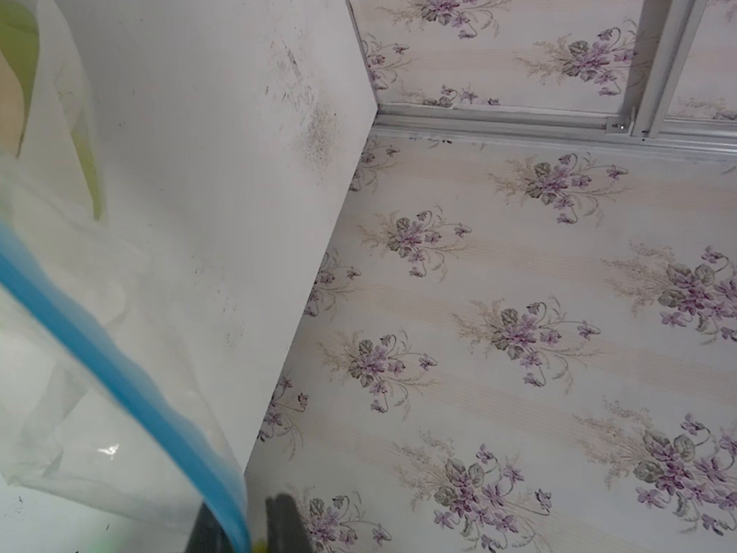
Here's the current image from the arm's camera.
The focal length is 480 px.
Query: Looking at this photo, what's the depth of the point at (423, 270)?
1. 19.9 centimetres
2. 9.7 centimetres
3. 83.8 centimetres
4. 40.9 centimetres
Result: 3. 83.8 centimetres
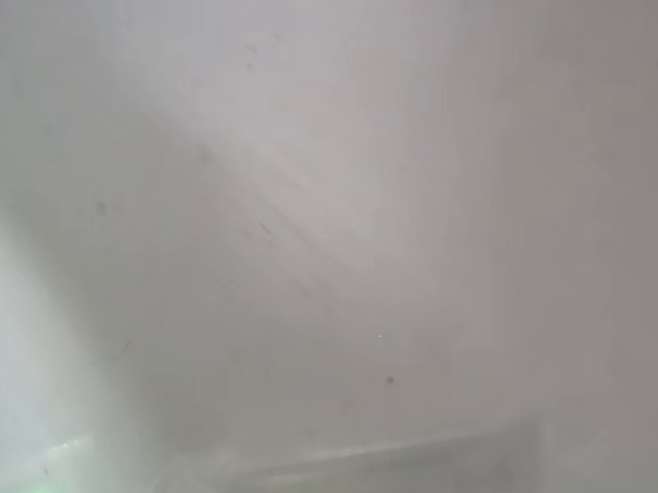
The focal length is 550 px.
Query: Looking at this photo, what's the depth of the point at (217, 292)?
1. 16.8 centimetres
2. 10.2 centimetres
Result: 2. 10.2 centimetres
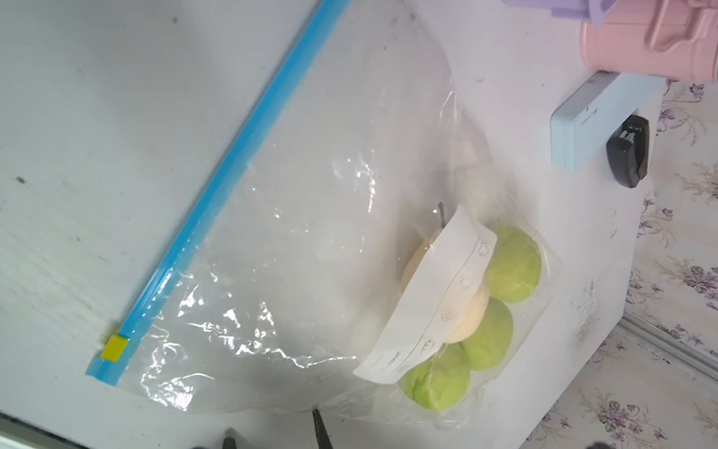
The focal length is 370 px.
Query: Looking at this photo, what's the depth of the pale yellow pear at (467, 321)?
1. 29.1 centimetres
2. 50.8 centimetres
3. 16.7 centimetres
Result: 1. 29.1 centimetres
